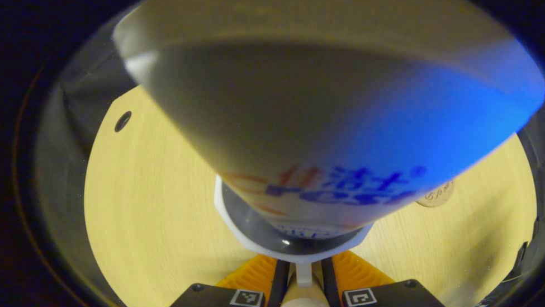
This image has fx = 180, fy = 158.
Is the spot at (178,190) in excess of 90 millimetres from the lens? yes
For my depth test, please say which of the spot at (213,270) and the spot at (347,260) is the farther object. the spot at (213,270)
What's the z-distance of the spot at (160,248) from the camera? (Unit: millimeters) 145 millimetres
The spot at (213,220): more than 200 millimetres from the lens or not? no
distance camera the spot at (262,293)
(Unit: millimeters) 56 millimetres
